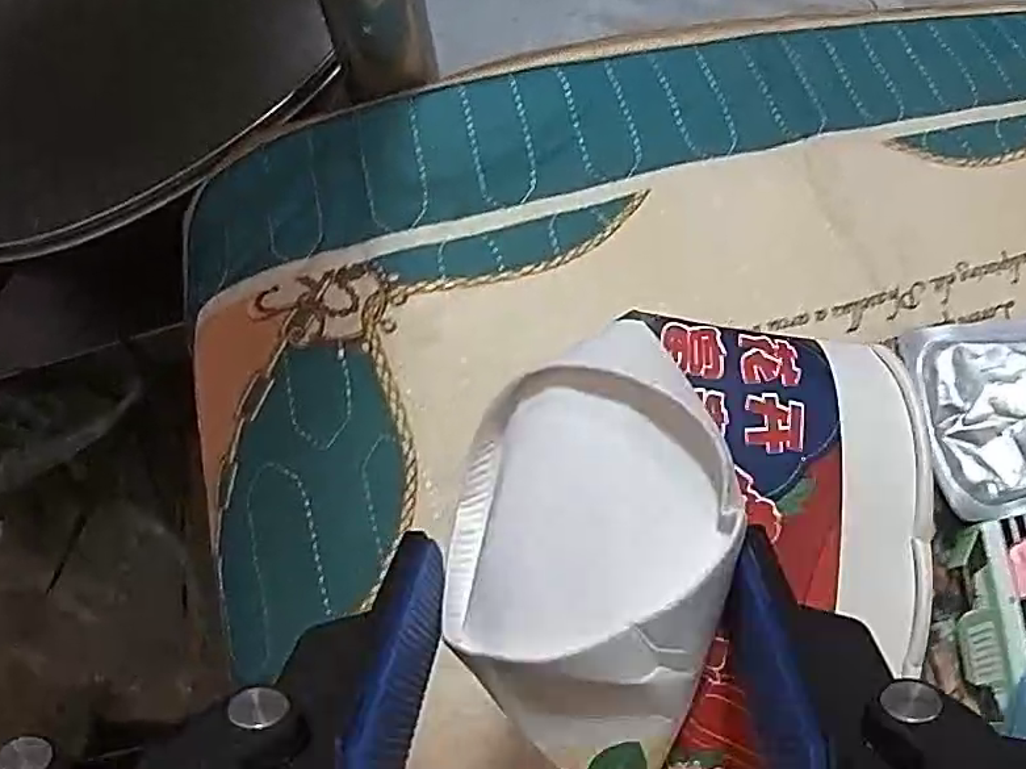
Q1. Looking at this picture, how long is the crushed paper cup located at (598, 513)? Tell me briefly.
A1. I'd guess 67 millimetres.

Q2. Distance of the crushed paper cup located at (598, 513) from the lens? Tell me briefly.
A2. Looks like 113 millimetres.

